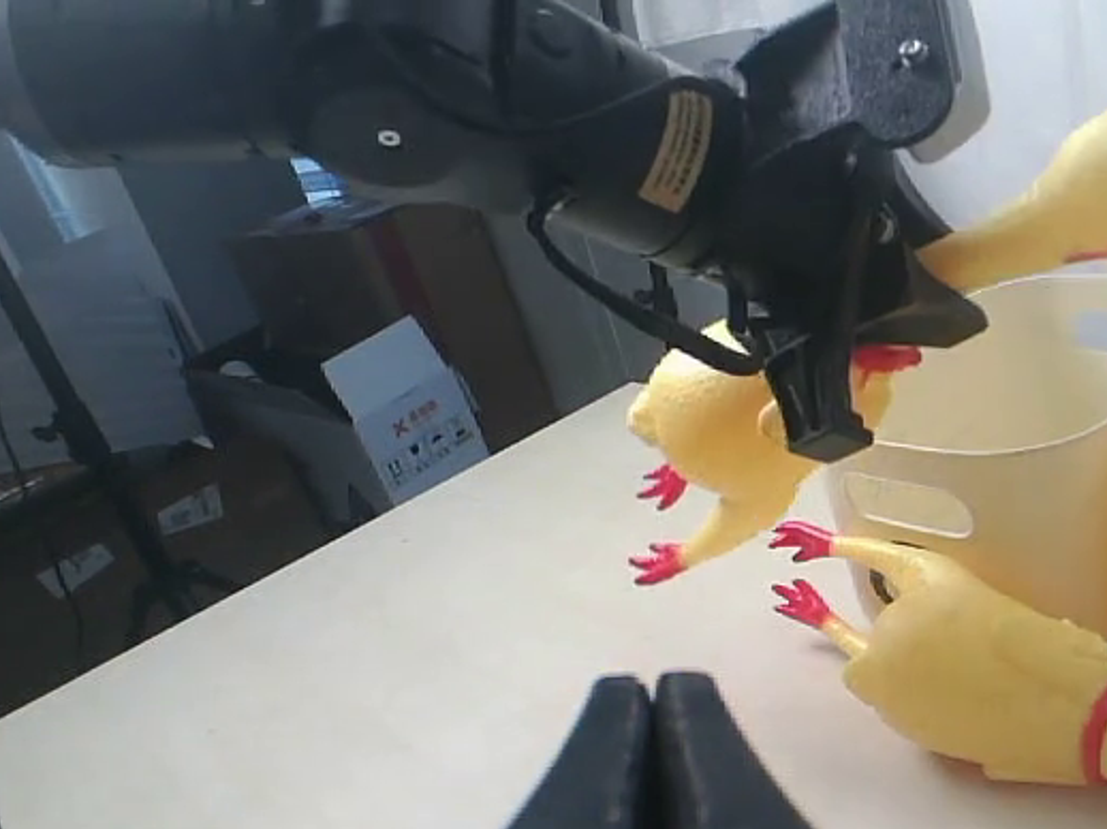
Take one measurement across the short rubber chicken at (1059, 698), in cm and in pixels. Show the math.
Physical span ≈ 7.6 cm
Edges: (1017, 781), (1093, 632)
Span in pixels = √((1093 - 1017)² + (781 - 632)²) = 167 px
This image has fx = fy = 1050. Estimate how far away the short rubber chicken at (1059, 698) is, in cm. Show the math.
Distance = focal length · physical span / span in pixels = 1050 · 7.6 / 167 = 47.8 cm
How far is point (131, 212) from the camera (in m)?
2.411
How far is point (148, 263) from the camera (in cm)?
244.3
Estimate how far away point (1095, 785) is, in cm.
46.2
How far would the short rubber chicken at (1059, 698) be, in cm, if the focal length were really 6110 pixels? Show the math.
Distance = focal length · physical span / span in pixels = 6110 · 7.6 / 167 = 278.1 cm
